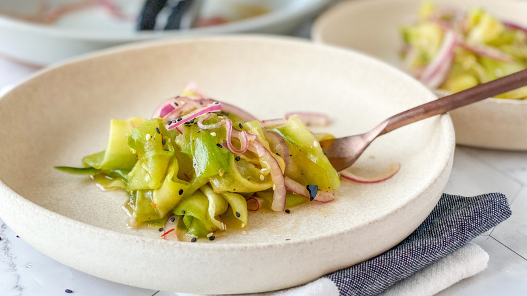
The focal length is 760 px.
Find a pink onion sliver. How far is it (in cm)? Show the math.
Position in the image: (273, 175)
Edges: (257, 140), (284, 209)
Apparent span = sqrt((284 - 257)^2 + (209 - 140)^2) = 74 px
Actual span: about 3.6 cm
Distance = focal length * actual span / apparent span = 760 * 3.6 / 74 = 37.0 cm
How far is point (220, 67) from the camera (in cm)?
51.5
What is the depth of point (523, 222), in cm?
39.9
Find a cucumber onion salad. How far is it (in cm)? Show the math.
Position in the image: (212, 165)
Edges: (58, 167), (396, 167)
Apparent span = 396 - 58 = 338 px
Actual span: about 16.6 cm
Distance = focal length * actual span / apparent span = 760 * 16.6 / 338 = 37.3 cm
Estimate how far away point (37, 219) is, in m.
0.337
